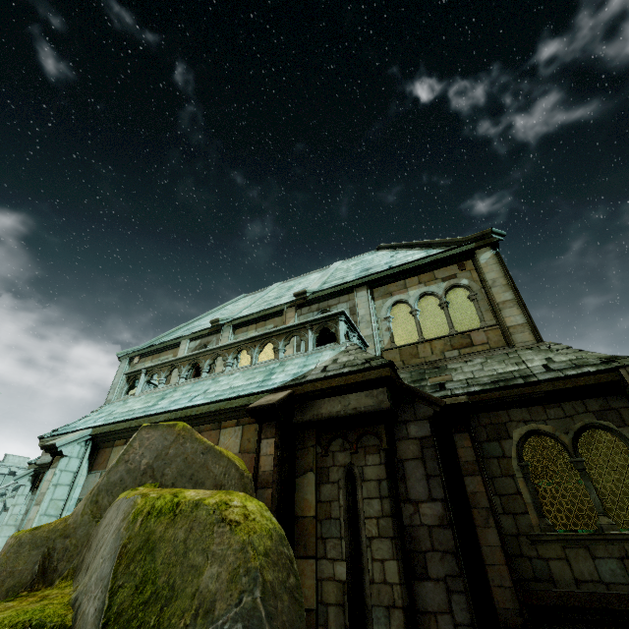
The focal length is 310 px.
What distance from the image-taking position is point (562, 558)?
5.55m

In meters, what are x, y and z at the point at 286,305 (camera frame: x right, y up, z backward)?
(-1.21, 0.40, -13.55)

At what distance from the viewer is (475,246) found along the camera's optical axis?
35.2ft

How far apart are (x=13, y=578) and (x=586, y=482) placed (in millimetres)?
9092

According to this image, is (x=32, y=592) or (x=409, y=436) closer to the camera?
(x=32, y=592)

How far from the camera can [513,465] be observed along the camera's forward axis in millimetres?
6547

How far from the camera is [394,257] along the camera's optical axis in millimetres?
14703

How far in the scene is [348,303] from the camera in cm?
1214

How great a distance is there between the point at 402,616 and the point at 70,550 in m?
4.62

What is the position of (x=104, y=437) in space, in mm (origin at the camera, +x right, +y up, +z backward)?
(-6151, -3615, -9219)

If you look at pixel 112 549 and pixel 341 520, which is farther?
pixel 341 520

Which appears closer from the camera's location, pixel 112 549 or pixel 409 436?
pixel 112 549

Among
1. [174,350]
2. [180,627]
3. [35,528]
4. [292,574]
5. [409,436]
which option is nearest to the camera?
[180,627]

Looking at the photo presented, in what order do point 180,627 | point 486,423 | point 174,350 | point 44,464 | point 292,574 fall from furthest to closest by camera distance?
point 174,350 → point 44,464 → point 486,423 → point 292,574 → point 180,627

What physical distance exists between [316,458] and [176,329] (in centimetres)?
1546

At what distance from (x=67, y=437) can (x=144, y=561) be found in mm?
8173

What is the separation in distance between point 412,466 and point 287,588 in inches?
146

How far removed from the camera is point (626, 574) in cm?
514

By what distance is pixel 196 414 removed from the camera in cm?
787

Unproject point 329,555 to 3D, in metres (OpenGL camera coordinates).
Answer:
(0.26, -4.08, -5.32)

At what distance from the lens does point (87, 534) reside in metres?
4.18

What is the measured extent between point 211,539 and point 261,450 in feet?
10.6

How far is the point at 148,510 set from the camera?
3.27 metres
